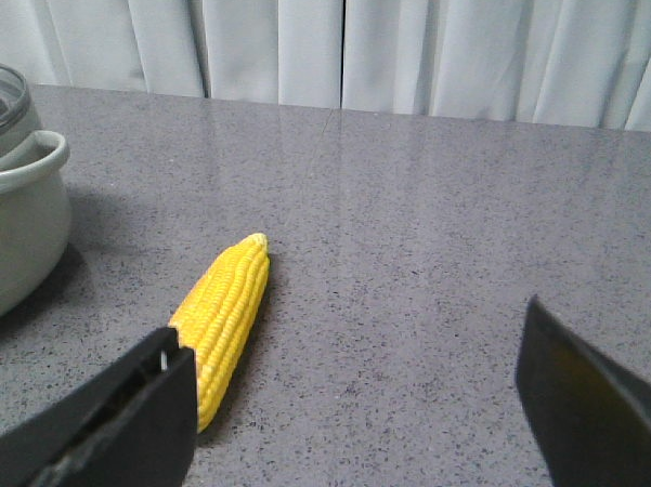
What is the lateral distance, with direction, from the gripper tips to the corn @ [212, 319]?
Left 8.6 cm.
Distance the end effector must still advance to draw level with the corn @ [212, 319]?
19.0 cm.
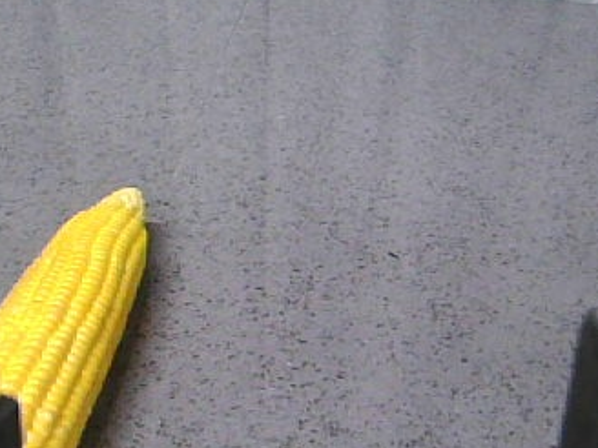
What is the lateral distance, with direction, from the gripper tips to the corn @ [53, 332]?
Left 8.4 cm.
Distance the end effector must still advance to draw level with the corn @ [53, 332]?
19.2 cm.
